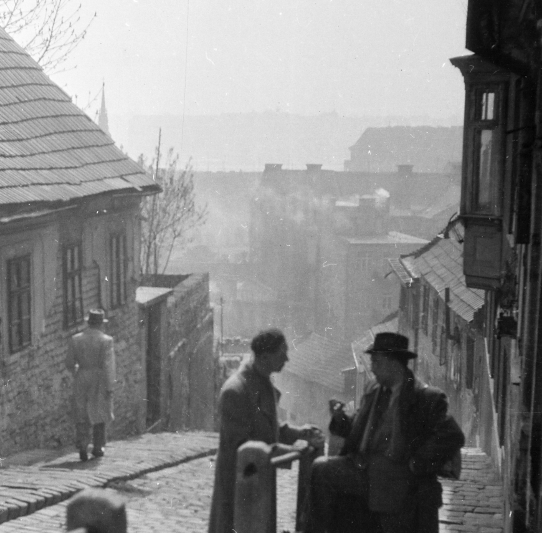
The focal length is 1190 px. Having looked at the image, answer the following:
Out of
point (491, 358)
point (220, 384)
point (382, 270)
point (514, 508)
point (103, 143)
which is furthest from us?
point (382, 270)

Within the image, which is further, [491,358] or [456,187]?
[456,187]

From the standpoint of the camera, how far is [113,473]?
13.3m

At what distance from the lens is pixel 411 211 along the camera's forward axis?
67.3 metres

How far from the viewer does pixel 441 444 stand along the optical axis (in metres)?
6.45

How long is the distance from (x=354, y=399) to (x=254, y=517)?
132 ft

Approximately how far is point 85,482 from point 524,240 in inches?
202

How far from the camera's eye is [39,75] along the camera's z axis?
20023 millimetres

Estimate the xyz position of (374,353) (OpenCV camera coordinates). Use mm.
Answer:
(574, 487, 6678)

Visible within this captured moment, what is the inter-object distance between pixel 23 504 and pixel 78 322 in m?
8.49

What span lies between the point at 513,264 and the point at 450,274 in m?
12.4

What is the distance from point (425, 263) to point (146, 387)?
26.8ft

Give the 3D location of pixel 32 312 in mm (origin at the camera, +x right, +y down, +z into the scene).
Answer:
(-3275, 627, 16217)

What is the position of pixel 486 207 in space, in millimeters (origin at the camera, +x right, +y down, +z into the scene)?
(2559, -697, 14500)

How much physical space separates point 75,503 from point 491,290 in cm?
1214

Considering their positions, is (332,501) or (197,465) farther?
(197,465)

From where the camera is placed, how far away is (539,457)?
24.1ft

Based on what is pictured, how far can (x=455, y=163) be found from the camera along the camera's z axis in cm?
6774

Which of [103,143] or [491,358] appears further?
[103,143]

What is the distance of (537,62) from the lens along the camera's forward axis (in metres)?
9.48

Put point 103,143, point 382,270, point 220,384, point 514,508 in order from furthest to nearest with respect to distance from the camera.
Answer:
point 382,270 > point 220,384 > point 103,143 > point 514,508

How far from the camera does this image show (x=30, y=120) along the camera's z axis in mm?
18070

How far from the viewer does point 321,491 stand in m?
6.80
